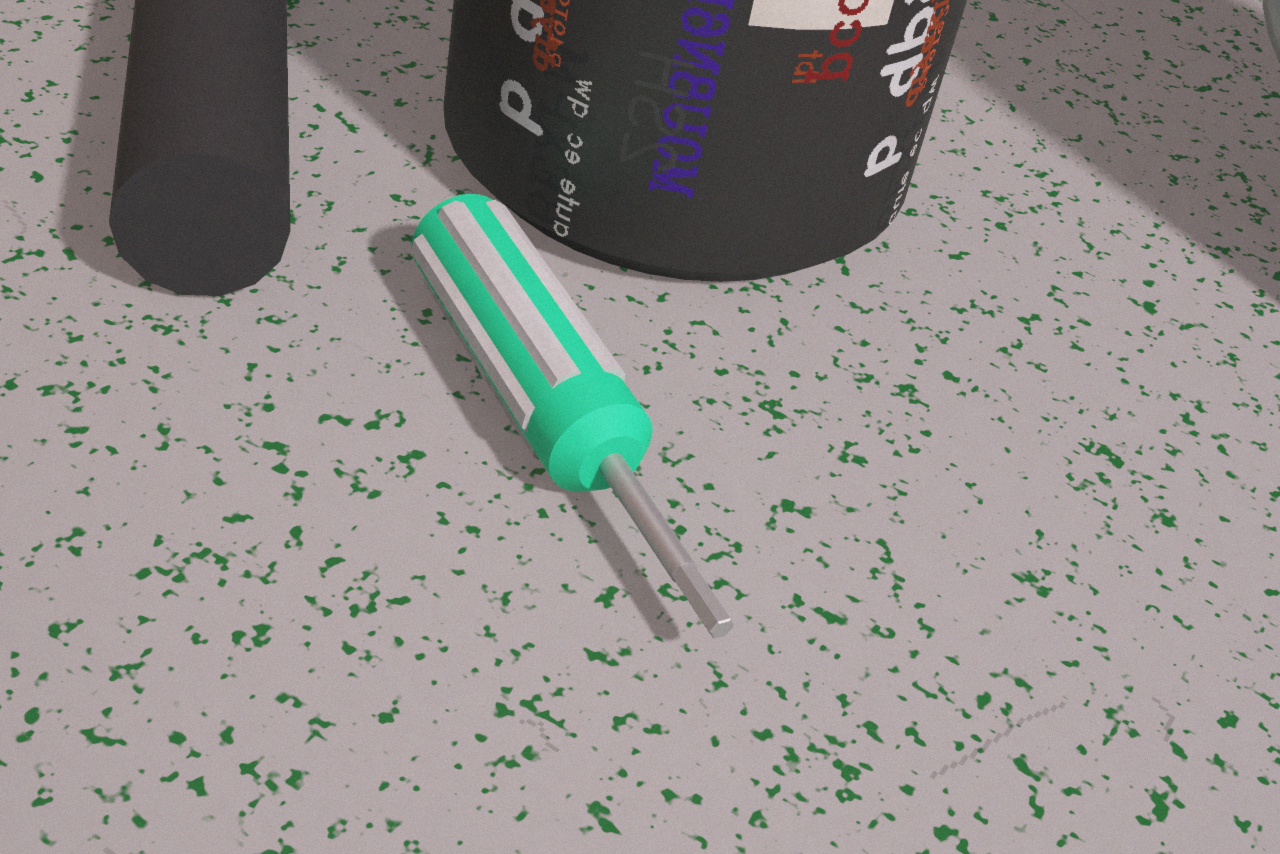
**distance camera the screwdriver at (548, 369)
A) 70.4 centimetres
B) 22.7 centimetres
C) 124.0 centimetres
D) 40.0 centimetres**
B

**From where the camera stands, is the point at (925, 119) or the point at (952, 595) closer?
A) the point at (925, 119)
B) the point at (952, 595)**
B

**Find the distance between the point at (312, 457) and the camera.
A) 6.9 centimetres
B) 41.6 centimetres
C) 12.6 centimetres
D) 22.9 centimetres**
D

**How far off is the point at (221, 86) from whoever took this picture?
A) 24.8 centimetres
B) 51.4 centimetres**
A

**Give an estimate of the distance between the point at (664, 110) and the screwdriver at (548, 369).
A) 2.5 centimetres
B) 4.6 centimetres**
B

